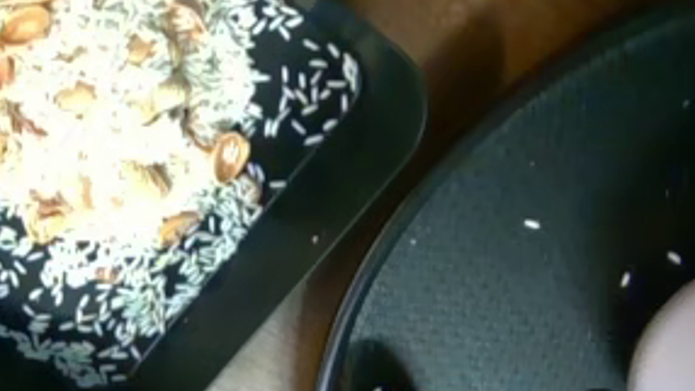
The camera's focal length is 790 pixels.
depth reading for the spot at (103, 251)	11.1 inches
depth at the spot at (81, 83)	9.6 inches
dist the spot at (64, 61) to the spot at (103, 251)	3.0 inches
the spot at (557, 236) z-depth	13.1 inches
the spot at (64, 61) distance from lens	9.5 inches
